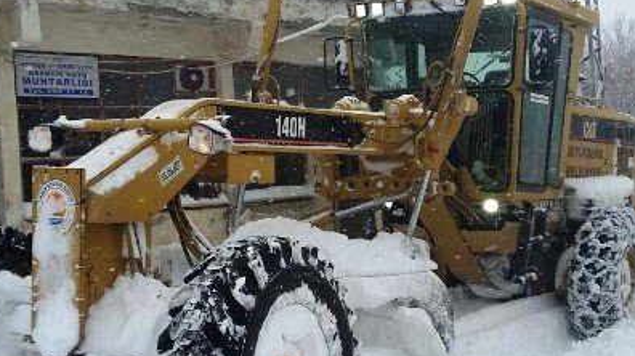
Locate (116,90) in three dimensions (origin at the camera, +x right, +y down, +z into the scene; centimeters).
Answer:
(-296, -129, 1327)

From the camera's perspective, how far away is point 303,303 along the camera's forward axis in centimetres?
408

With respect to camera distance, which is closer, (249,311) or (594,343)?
(249,311)

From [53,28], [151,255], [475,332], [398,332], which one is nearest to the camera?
[151,255]

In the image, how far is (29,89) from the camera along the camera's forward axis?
12252mm

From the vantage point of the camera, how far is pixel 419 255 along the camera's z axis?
5.67 meters

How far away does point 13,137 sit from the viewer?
1190 centimetres

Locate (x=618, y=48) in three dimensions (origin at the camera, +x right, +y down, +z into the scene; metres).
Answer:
(10.48, -4.50, 31.11)

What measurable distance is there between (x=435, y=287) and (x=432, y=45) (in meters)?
2.41

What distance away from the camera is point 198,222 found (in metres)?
5.26

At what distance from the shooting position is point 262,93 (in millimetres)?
6274

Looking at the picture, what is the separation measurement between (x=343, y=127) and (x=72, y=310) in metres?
2.31

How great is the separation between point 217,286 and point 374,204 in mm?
2623

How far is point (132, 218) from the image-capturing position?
419 cm

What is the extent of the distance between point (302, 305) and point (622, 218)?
4.26 meters

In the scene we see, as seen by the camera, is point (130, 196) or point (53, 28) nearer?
point (130, 196)

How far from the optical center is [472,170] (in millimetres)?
7055

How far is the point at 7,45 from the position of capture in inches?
454

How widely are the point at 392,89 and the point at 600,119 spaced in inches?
101

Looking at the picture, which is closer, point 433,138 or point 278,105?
point 278,105

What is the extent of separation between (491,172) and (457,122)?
0.92 m

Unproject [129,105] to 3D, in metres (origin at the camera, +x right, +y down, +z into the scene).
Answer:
(-2.81, -1.09, 13.43)

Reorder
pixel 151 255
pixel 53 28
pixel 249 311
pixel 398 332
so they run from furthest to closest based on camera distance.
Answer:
pixel 53 28, pixel 398 332, pixel 151 255, pixel 249 311
